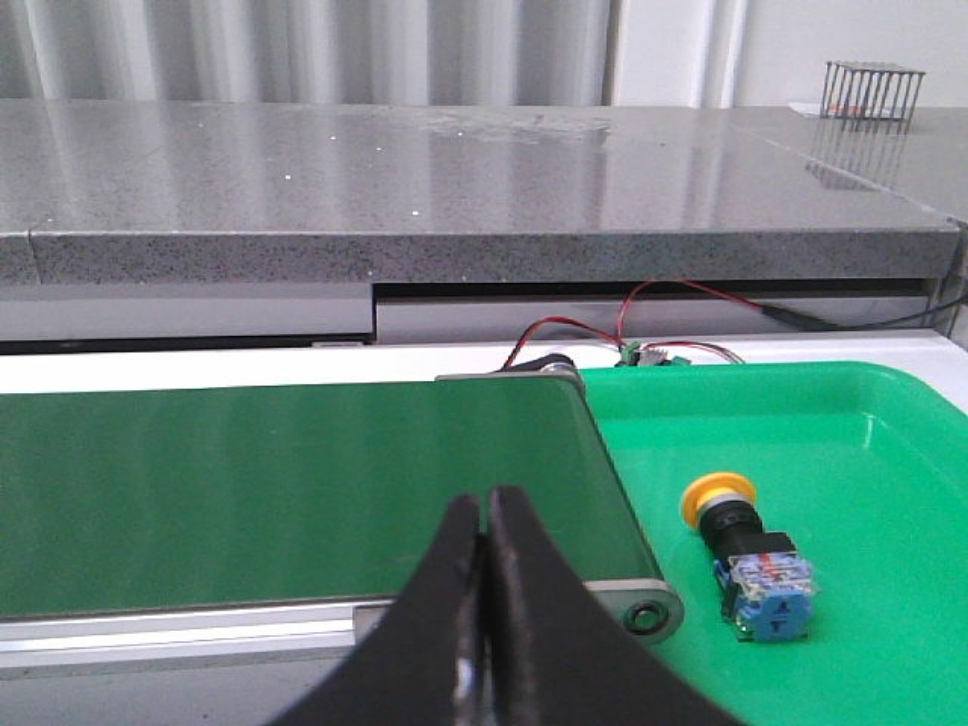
Projected onto the approach axis, the distance from the fingertips to the green tray located at (x=878, y=439) comes to 324 mm.
Centering the claw on the button located at (x=744, y=555) means moving it 113 mm right and 133 mm down.
The fingertips would draw even with the button located at (x=744, y=555) after a forward move of 181 mm.
From the hand's current position, the green tray located at (x=878, y=439) is to the right.
